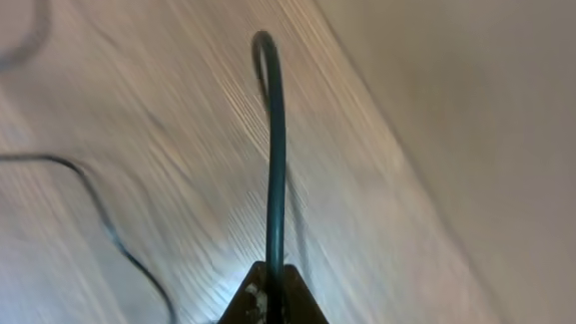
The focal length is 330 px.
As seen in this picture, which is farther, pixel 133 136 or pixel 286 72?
pixel 286 72

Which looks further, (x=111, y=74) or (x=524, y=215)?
(x=524, y=215)

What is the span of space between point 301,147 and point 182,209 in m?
0.16

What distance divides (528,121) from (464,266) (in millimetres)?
201

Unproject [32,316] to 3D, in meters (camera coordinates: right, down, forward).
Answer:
(-0.241, 0.146, 0.295)

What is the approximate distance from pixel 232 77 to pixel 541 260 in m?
0.43

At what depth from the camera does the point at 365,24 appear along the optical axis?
1.393 feet

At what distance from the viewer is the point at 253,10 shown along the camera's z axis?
16.58 inches

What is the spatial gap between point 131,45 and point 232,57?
117 millimetres

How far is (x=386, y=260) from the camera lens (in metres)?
0.41

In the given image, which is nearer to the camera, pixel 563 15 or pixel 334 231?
pixel 334 231

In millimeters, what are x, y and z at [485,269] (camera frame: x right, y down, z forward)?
(251, 136, 418)

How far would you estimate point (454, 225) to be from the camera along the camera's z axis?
42.0 centimetres

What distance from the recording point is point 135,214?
337 millimetres

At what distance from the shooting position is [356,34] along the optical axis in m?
0.43

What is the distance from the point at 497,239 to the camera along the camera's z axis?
404 millimetres

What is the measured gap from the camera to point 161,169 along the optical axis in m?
0.35
